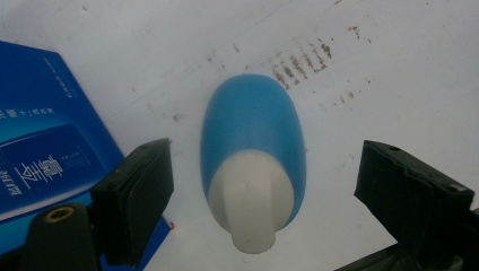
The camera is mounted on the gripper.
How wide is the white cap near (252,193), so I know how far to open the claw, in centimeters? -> 3.1 centimeters, roughly.
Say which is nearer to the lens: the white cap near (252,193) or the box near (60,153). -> The white cap is in front.
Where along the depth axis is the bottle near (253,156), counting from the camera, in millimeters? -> Estimated at 96 millimeters.
